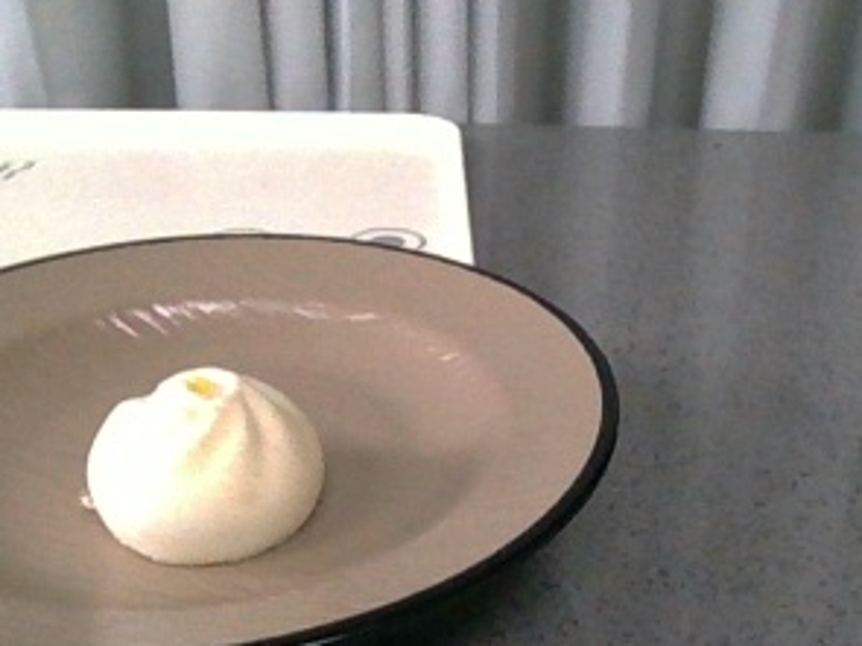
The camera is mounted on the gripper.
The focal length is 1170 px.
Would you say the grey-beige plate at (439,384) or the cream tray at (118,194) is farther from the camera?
cream tray
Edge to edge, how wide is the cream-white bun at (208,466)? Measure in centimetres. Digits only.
5.8
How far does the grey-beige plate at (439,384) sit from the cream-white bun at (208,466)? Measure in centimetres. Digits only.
9.7
